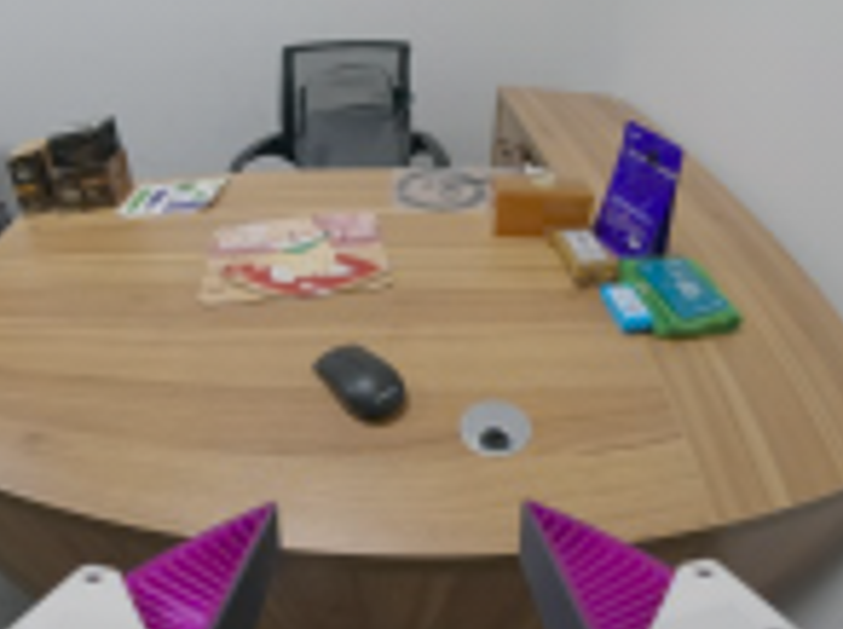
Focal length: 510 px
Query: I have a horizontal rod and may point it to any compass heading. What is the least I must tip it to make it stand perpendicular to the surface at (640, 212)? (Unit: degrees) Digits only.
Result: 10
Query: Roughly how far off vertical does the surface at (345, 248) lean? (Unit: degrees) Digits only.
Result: 88
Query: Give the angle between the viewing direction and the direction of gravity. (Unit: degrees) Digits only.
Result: 51
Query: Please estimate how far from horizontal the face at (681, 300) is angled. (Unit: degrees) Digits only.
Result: 8
